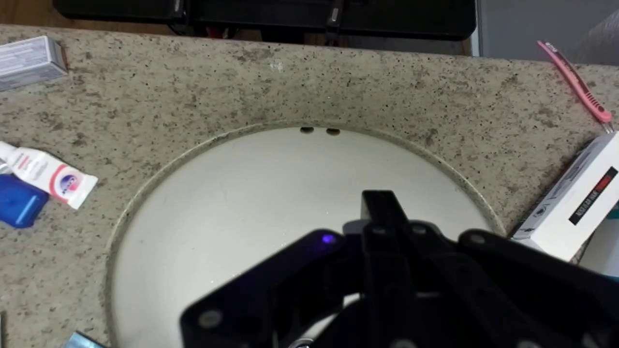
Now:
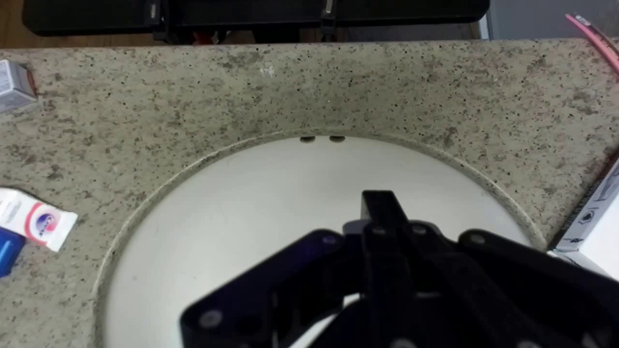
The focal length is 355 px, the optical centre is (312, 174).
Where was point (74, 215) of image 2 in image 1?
[95, 179]
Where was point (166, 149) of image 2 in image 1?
[181, 127]
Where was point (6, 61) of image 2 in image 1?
[45, 36]
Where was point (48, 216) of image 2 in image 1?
[71, 177]
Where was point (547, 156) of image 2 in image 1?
[512, 160]
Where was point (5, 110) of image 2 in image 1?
[38, 80]
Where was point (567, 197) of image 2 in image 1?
[526, 195]
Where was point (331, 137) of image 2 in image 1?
[328, 130]
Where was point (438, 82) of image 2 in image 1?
[425, 89]
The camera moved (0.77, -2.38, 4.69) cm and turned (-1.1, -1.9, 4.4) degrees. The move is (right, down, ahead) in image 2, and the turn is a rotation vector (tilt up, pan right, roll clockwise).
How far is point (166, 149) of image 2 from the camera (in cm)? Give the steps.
In image 1: (181, 127)
Lens distortion: small
Without the rotation = (181, 127) rotated by (1.1, 1.9, -4.4) degrees = (190, 130)
Shift in x = 190 − 166 = 24 px
Pixels from centre = 190 − 312 = -122 px
Depth = (focal length × move right − pixels from centre × move ahead) / shift = (355 × 0.77 − (-122) × 4.69) / 24 = (273.35 − (-572.18)) / 24 = 845.53 / 24 = 35.2 cm
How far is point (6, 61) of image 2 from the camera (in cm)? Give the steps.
In image 1: (45, 36)
Lens distortion: small
Without the rotation = (45, 36) rotated by (1.1, 1.9, -4.4) degrees = (51, 52)
Shift in x = 51 − 6 = 45 px
Pixels from centre = 51 − 312 = -261 px
Depth = (focal length × move right − pixels from centre × move ahead) / shift = (355 × 0.77 − (-261) × 4.69) / 45 = (273.35 − (-1224.09)) / 45 = 1497.44 / 45 = 33.3 cm
